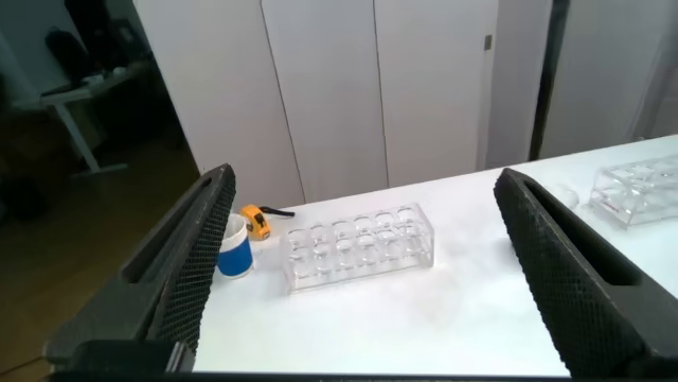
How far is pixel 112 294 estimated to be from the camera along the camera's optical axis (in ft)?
0.230

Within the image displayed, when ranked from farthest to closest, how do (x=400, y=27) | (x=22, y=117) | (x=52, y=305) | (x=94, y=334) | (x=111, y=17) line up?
1. (x=111, y=17)
2. (x=22, y=117)
3. (x=52, y=305)
4. (x=400, y=27)
5. (x=94, y=334)

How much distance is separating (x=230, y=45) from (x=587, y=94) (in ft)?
5.301

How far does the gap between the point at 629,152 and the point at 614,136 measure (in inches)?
48.55

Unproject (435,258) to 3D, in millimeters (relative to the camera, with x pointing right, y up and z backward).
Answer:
(169, -112, -559)

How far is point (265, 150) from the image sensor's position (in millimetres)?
1387

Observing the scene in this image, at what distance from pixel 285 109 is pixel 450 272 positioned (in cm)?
102.5

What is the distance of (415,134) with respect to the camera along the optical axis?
1.368m

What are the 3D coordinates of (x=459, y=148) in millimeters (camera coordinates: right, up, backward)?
(473, 155, -1277)

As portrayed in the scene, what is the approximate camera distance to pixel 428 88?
123.9 centimetres

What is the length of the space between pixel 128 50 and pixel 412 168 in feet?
10.335

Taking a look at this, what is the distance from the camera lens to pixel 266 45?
1241mm

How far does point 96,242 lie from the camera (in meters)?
2.099

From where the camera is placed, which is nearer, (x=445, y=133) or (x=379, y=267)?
(x=379, y=267)

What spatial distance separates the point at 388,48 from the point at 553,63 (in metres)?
0.879

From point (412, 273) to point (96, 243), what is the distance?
2.217 m

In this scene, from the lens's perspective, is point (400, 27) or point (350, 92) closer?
point (400, 27)

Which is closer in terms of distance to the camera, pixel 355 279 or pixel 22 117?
pixel 355 279

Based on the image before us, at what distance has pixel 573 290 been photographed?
0.079 m

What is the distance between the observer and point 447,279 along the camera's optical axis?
51.9cm

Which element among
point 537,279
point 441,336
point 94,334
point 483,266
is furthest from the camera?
point 483,266

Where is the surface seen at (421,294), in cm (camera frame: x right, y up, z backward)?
(13.0, -15.4, -50.4)

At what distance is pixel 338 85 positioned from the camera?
1.335 m
